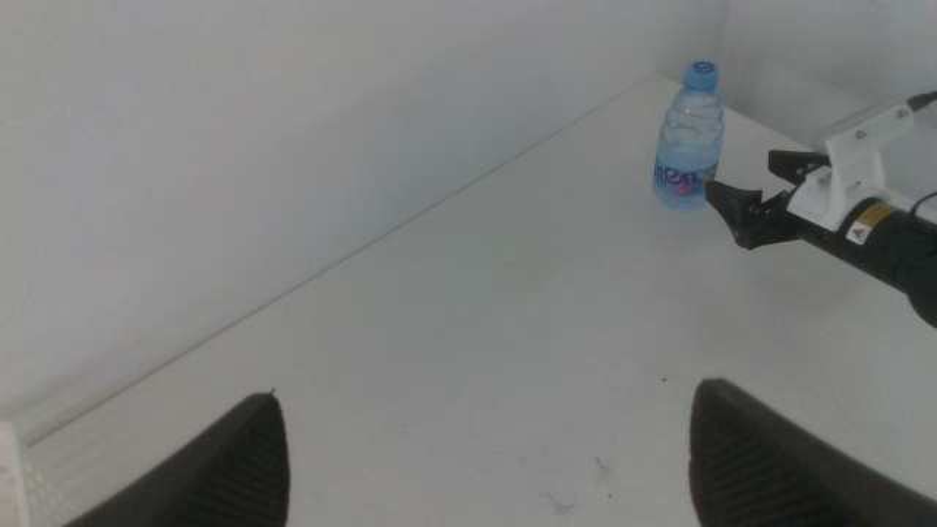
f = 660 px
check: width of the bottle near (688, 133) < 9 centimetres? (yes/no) yes
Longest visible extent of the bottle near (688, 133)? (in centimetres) 15.7 centimetres
